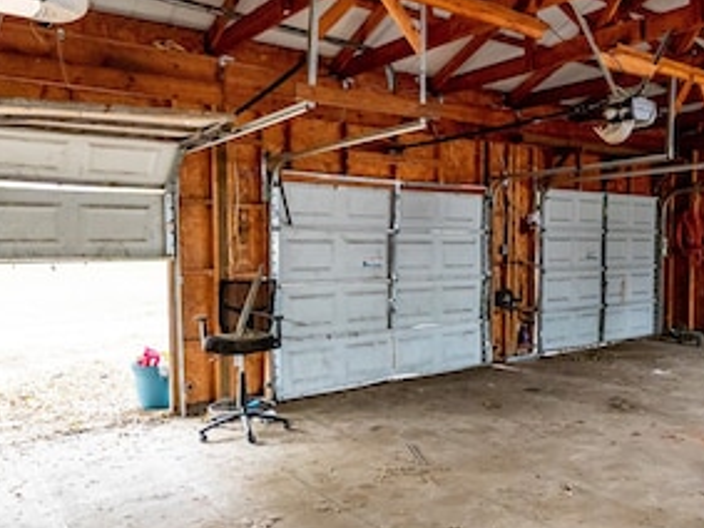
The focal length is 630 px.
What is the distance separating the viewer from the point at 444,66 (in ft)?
21.8

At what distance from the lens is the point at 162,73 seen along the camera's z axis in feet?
17.8

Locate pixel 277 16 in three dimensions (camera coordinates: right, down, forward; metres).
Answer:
(-0.48, -1.76, 4.70)

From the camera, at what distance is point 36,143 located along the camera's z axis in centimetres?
479

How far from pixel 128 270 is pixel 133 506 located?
15.9 meters

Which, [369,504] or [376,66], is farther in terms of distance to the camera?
[376,66]

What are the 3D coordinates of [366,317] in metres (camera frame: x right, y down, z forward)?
(0.22, 0.57, 6.78)

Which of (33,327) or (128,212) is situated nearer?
(128,212)

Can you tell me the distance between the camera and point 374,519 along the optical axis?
3433mm

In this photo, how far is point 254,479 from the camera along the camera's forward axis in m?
4.18

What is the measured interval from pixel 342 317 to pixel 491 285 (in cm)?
216

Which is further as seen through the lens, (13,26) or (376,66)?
(376,66)

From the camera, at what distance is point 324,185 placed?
653 cm

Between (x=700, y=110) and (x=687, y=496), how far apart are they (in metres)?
7.05

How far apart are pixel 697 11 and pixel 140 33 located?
431cm

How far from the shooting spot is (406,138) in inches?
279

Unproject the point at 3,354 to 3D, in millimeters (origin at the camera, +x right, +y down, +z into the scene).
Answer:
(-4246, 1157, 8872)

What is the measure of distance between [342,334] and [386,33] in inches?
118

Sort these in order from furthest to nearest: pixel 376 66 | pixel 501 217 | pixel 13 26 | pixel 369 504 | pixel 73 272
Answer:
pixel 73 272, pixel 501 217, pixel 376 66, pixel 13 26, pixel 369 504

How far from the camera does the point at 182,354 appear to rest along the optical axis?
5891mm

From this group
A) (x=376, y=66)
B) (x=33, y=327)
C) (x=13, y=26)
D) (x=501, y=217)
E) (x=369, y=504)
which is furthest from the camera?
(x=33, y=327)

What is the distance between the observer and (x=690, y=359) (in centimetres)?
727

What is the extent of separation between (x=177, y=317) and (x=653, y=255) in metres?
7.12
